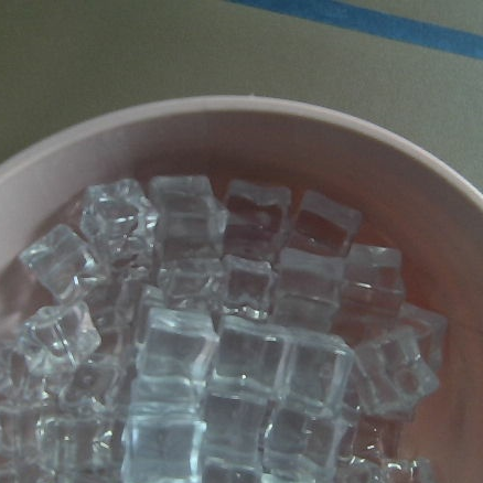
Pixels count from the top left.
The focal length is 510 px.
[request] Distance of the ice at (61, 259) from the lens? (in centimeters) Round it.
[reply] 17 cm.
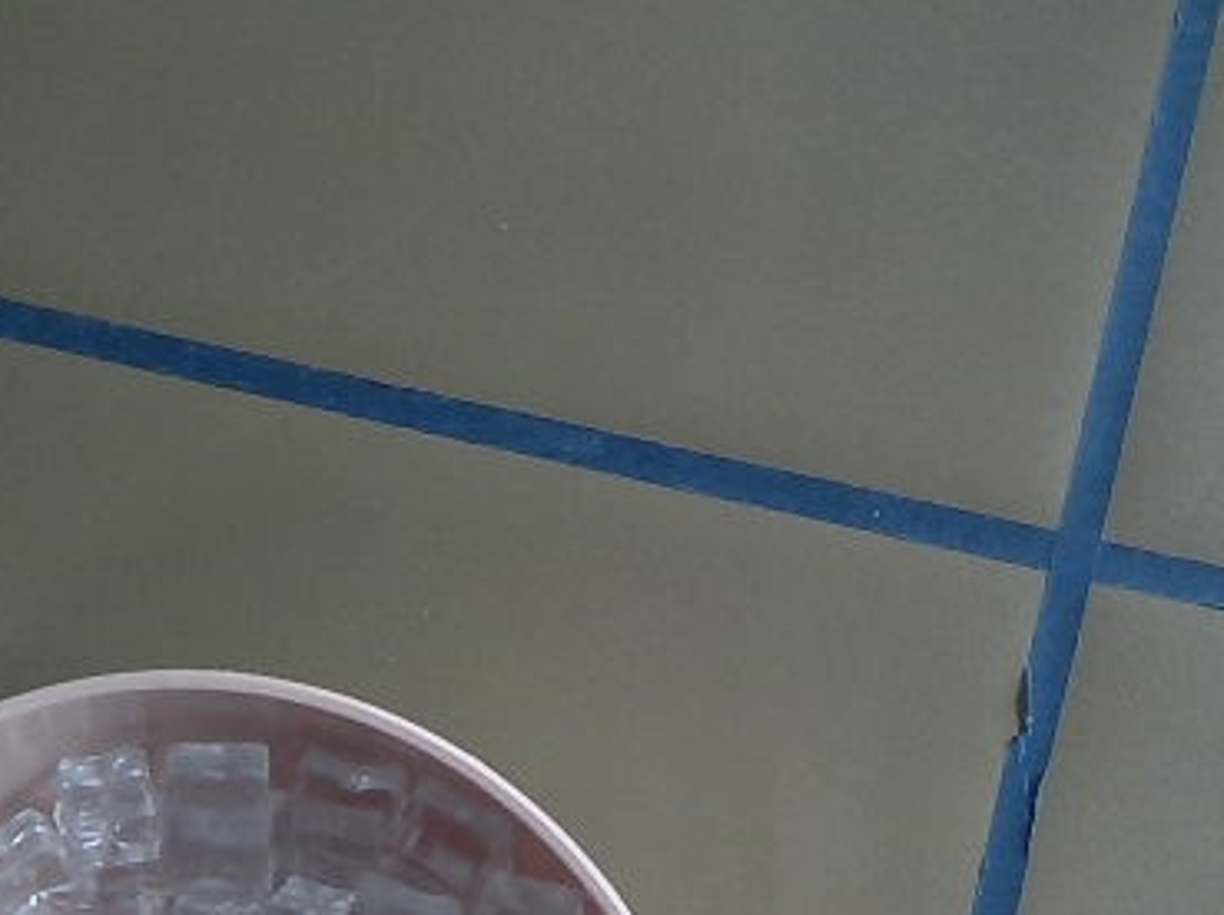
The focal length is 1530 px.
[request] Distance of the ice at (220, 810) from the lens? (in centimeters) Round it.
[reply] 33 cm.
